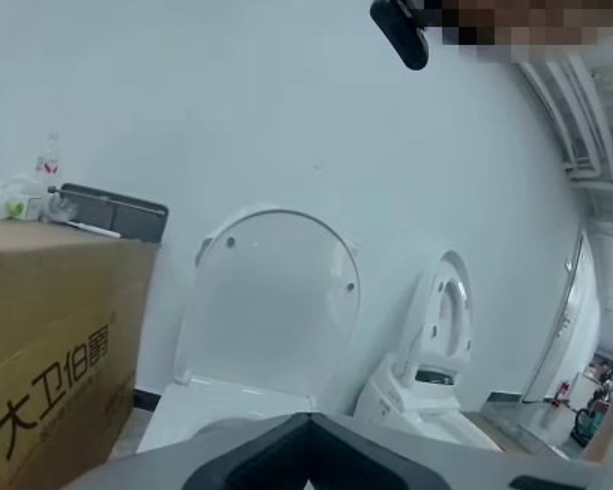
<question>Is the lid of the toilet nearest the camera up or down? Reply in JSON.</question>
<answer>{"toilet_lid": "up"}</answer>
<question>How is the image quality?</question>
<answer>Slightly soft, with wide-angle distortion</answer>
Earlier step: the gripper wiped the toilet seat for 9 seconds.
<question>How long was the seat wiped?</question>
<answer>9 seconds</answer>
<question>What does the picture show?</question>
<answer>A wide-angle view of two white toilets against a pale wall, with a large cardboard box on the left and a gripper at the bottom edge.</answer>
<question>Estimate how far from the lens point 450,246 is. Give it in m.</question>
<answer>Maybe 0.947 meters.</answer>
